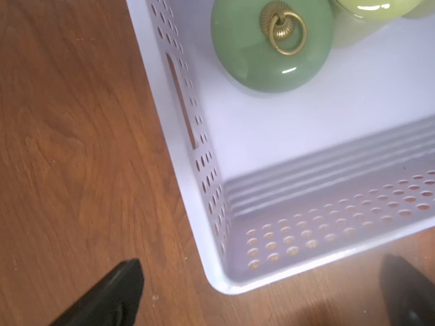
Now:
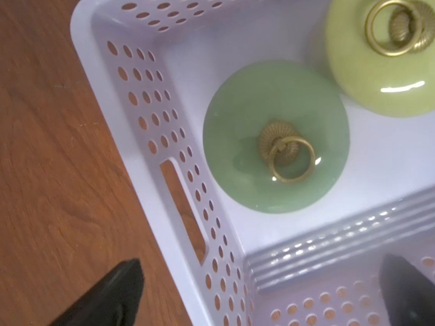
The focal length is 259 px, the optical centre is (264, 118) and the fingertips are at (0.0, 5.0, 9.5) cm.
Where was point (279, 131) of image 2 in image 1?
[278, 8]
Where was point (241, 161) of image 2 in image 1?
[243, 38]
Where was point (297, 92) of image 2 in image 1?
out of view
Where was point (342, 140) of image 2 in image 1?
[326, 33]
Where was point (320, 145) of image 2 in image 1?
[310, 29]
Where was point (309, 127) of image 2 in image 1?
[303, 12]
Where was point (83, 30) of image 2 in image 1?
out of view
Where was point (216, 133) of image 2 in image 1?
[223, 15]
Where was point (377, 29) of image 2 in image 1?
out of view
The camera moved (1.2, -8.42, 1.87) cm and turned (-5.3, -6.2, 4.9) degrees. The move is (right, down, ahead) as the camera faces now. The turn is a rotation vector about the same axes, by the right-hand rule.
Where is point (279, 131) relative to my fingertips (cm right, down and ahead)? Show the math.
Same point in image 1: (278, 8)
Lens distortion: small
Corrected for the turn = (278, 8) rotated by (5.3, 6.2, -4.9) degrees = (297, -25)
Parallax in y = -25 - 131 = -156 px
Pixels from centre = -25 - 118 = -143 px
Depth = (focal length · move down - pixels from centre · move ahead) / parallax = (259 · (-8.42) - (-143) · 1.87) / (-156) = (-2180.78 - (-267.41)) / (-156) = -1913.37 / (-156) = 12.3 cm
Right of the camera = (x - centre x) · depth / focal length = (279 - 264) · 12.3 / 259 = 0.7 cm
Down from the camera = (y - centre y) · depth / focal length = (131 - 118) · 12.3 / 259 = 0.6 cm
Offset = (right, down, depth) - fingertips = (0.7, 0.6, 12.3) - (0.0, 5.0, 9.5) = (0.7, -4.4, 2.8) cm
If I closed now, would that point be between the fingertips? no
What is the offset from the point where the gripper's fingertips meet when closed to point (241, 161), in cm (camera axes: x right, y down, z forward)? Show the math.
Same point in image 1: (243, 38)
Lens distortion: small
Corrected for the turn = (243, 38) rotated by (5.3, 6.2, -4.9) degrees = (263, 12)
Parallax in y = 12 - 161 = -149 px
Pixels from centre = 12 - 118 = -106 px
Depth = (focal length · move down - pixels from centre · move ahead) / parallax = (259 · (-8.42) - (-106) · 1.87) / (-149) = (-2180.78 - (-198.22)) / (-149) = -1982.56 / (-149) = 13.3 cm
Right of the camera = (x - centre x) · depth / focal length = (241 - 264) · 13.3 / 259 = -1.2 cm
Down from the camera = (y - centre y) · depth / focal length = (161 - 118) · 13.3 / 259 = 2.2 cm
Offset = (right, down, depth) - fingertips = (-1.2, 2.2, 13.3) - (0.0, 5.0, 9.5) = (-1.2, -2.8, 3.8) cm
If I closed now, would that point be between the fingertips? no
